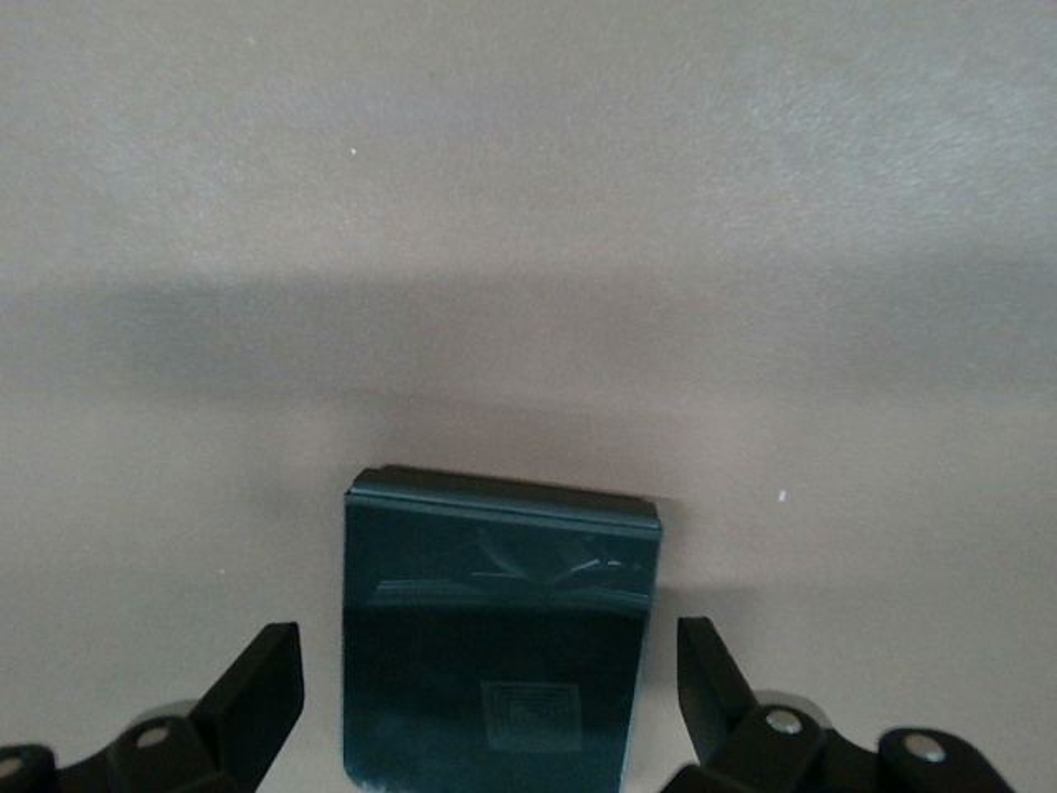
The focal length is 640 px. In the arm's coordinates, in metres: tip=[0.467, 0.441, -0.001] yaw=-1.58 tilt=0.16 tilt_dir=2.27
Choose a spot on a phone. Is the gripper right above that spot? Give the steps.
Phone: at (496, 636)
Where the gripper would land: (490, 631)
Offset right in the picture ~ 0.005 m
Offset up in the picture ~ 0.011 m
Picture right, in the arm's axes = (cos(yaw), sin(yaw)) = (cos(-1.58), sin(-1.58)) = (-0.009, -1.000)
Picture up, in the arm's axes = (-sin(yaw), cos(yaw)) = (1.000, -0.009)
Move = offset right * picture right + offset up * picture up = 0.005 * (-0.009, -1.000) + 0.011 * (1.000, -0.009) = (0.011, -0.005) m
Target = tip + move = (0.467, 0.441) + (0.011, -0.005) = (0.478, 0.436) m
Distance to move = sqrt(0.011**2 + (-0.005)**2) = 0.012 m
Lined up (within 0.02 m)? 0.012 < 0.02, so yes
